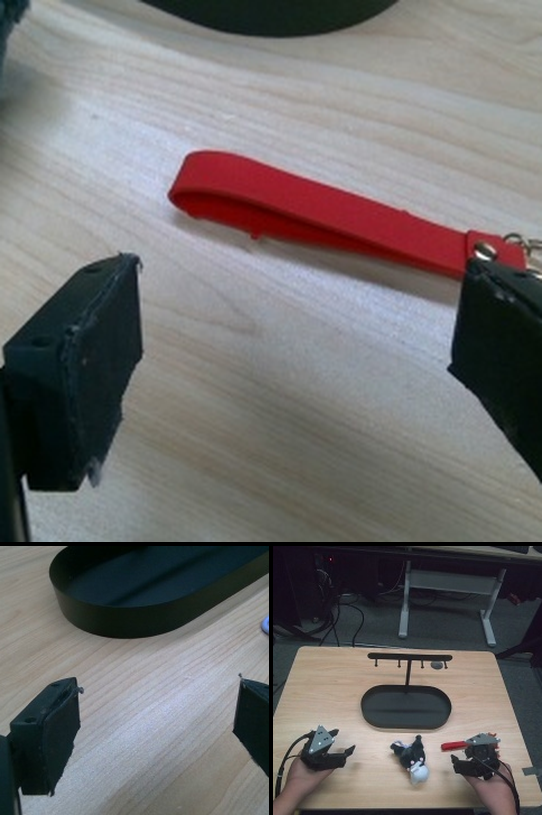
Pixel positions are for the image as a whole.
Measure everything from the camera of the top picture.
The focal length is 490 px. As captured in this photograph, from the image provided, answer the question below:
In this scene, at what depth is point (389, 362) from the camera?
14.9 cm

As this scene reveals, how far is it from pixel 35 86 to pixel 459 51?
159mm

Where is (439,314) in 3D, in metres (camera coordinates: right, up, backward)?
(0.053, -0.014, -0.156)

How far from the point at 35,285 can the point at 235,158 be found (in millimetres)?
71

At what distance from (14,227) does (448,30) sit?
0.578 feet

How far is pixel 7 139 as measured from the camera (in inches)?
6.30

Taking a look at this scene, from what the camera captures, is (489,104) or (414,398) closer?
(414,398)

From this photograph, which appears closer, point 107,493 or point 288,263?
point 107,493

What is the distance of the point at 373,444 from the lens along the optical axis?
141 millimetres

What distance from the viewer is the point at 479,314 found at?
9.1cm

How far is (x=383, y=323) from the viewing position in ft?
0.50

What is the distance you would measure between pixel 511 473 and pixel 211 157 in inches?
5.03

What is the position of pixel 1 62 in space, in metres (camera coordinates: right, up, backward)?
(-0.082, 0.064, -0.146)

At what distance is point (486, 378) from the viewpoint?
0.09 m

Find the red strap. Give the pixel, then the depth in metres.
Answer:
[322,208], 0.144 metres

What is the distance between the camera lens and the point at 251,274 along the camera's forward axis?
0.15 metres

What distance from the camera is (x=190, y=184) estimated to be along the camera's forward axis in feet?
0.47
